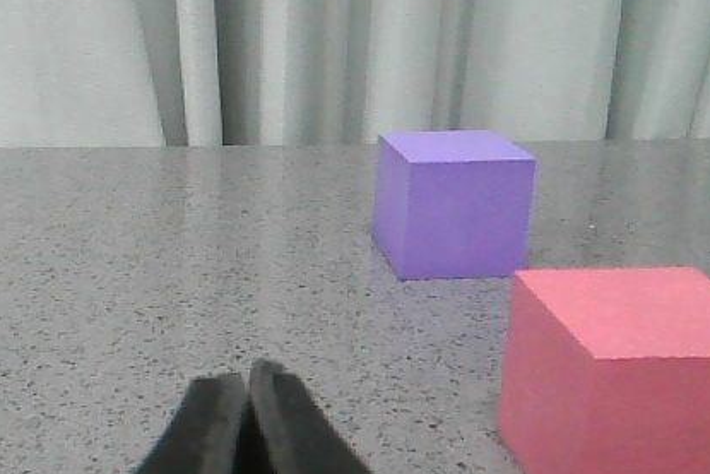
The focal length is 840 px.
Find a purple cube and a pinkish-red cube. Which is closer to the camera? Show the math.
Purple cube: pixel (455, 189), depth ≈ 39.4 cm
Pinkish-red cube: pixel (645, 389), depth ≈ 22.0 cm
Compare the depths: 22.0 < 39.4
Closer to the camera: pinkish-red cube
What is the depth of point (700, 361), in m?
0.218
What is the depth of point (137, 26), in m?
0.635
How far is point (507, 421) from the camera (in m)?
0.280
